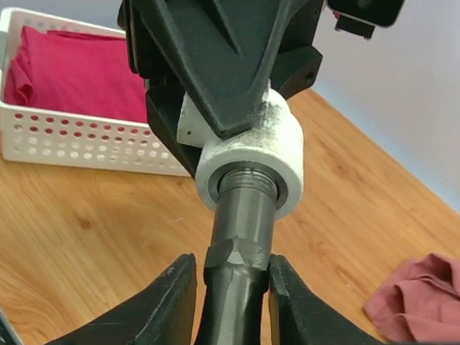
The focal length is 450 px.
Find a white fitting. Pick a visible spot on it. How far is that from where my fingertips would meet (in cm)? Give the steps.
Where the fingertips would meet: at (232, 266), depth: about 14.9 cm
White fitting: at (268, 145), depth: about 14.5 cm
Forward = object depth - fingertip depth = 14.5 - 14.9 = -0.4 cm
Right of the fingertips: about 1.2 cm
Down from the fingertips: about -4.0 cm
Distance = sqrt(forward^2 + right^2 + down^2) = sqrt((-0.4)^2 + 1.2^2 + (-4.0)^2) = 4.2 cm
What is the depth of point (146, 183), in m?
0.556
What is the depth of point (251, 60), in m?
0.159
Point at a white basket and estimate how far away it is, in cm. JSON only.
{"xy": [49, 137], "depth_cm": 48.2}
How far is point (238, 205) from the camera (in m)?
0.139
